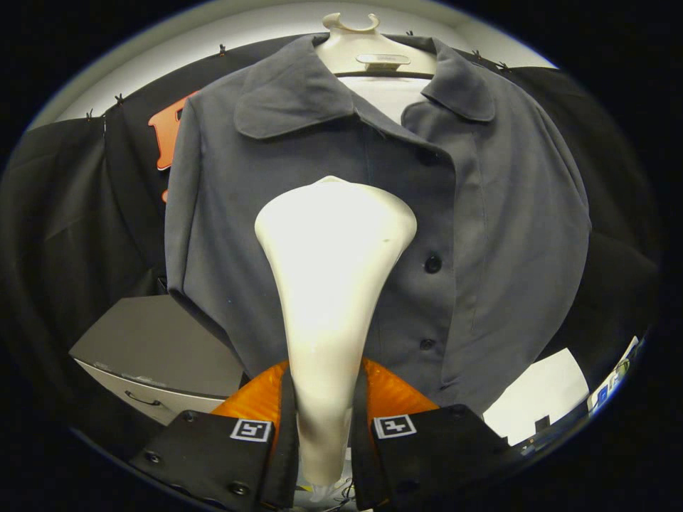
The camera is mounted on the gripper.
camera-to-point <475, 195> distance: 186 mm.
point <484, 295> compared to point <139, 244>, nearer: Point <484, 295>.
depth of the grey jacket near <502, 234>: 194 mm.
